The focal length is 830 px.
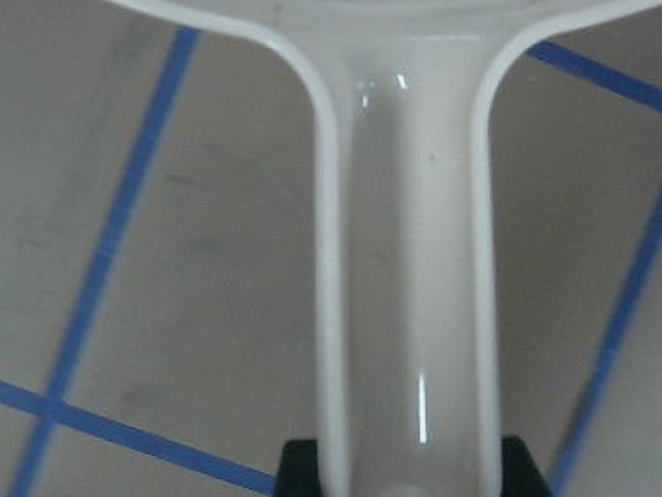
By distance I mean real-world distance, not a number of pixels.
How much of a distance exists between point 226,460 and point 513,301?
0.157 meters

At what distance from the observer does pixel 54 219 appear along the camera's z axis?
378 mm

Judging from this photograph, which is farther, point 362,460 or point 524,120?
point 524,120

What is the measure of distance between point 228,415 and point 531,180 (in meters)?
0.183

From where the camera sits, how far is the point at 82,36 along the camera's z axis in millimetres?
367

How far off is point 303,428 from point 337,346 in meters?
0.271

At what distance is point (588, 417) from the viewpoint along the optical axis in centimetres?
41.5

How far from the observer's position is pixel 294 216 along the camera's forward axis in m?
0.388

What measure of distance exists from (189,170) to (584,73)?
0.193m

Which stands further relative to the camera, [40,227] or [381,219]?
[40,227]

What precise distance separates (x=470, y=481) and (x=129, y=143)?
279 millimetres

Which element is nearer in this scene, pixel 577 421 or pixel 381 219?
pixel 381 219

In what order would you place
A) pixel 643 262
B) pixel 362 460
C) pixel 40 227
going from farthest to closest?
pixel 643 262 > pixel 40 227 > pixel 362 460

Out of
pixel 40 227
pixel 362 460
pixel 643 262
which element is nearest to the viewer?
pixel 362 460

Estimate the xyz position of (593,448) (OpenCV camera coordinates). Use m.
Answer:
(0.131, 0.099, 0.418)

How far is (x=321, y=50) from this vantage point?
5.75 inches

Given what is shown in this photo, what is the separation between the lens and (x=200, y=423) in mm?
398

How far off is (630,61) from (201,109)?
20.7cm

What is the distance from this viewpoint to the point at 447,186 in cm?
14.4

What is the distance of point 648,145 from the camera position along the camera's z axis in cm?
39.9

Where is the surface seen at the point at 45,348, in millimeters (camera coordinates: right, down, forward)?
(-131, 46, 386)

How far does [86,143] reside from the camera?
37.4 cm

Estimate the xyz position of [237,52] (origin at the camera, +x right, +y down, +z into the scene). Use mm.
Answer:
(-43, -90, 375)
